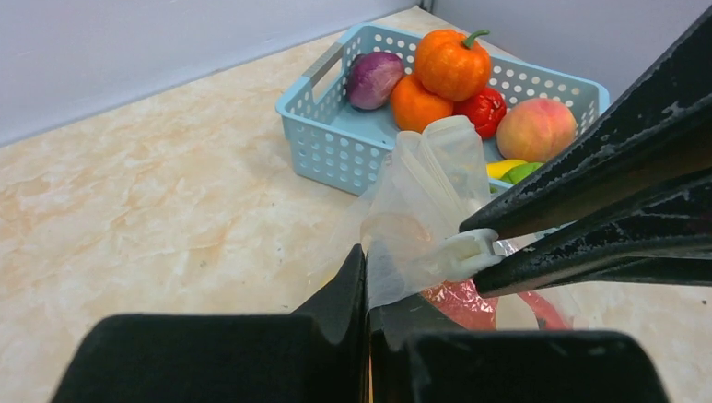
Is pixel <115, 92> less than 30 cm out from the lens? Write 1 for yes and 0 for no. 0
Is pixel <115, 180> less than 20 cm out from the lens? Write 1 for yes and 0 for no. 0
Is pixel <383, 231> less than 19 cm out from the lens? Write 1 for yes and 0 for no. 1
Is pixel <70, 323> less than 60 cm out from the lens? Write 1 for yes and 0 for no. 1
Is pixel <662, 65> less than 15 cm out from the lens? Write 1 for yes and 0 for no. 1
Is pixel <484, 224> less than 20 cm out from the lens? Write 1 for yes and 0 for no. 1
